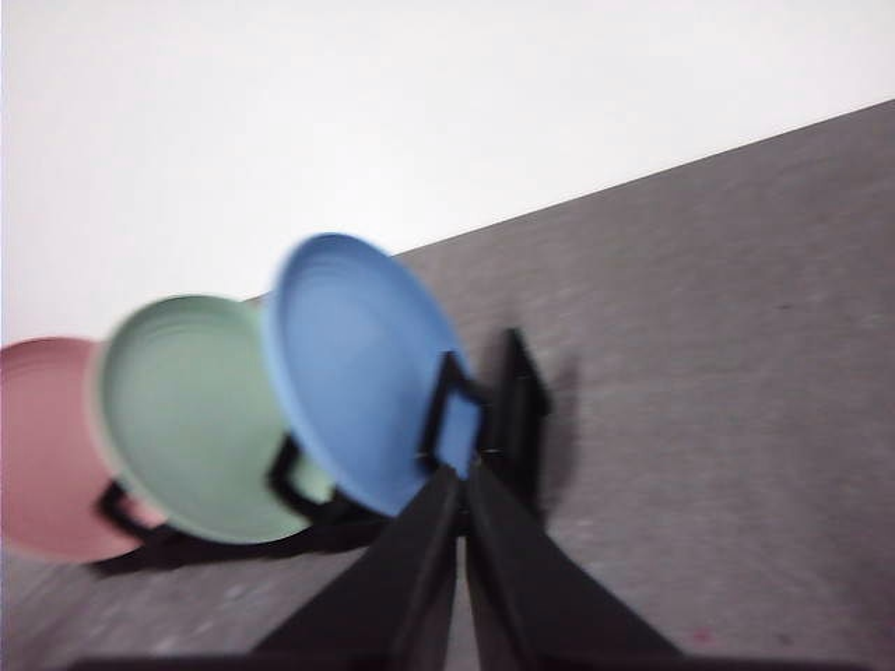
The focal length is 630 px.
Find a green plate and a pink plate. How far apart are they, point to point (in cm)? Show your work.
Green plate: pixel (190, 425), depth: about 45.4 cm
Pink plate: pixel (53, 469), depth: about 52.5 cm
Offset in the image plane: about 15.1 cm
Depth offset = 52.5 - 45.4 = 7.1 cm
Straight-line distance = sqrt(offset in the image plane^2 + depth offset^2) = sqrt(15.1^2 + 7.1^2) = 16.7 cm
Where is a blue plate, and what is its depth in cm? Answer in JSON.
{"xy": [358, 336], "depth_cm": 44.0}
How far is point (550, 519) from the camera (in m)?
0.405
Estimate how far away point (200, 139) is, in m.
0.775
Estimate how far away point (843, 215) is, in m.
0.523
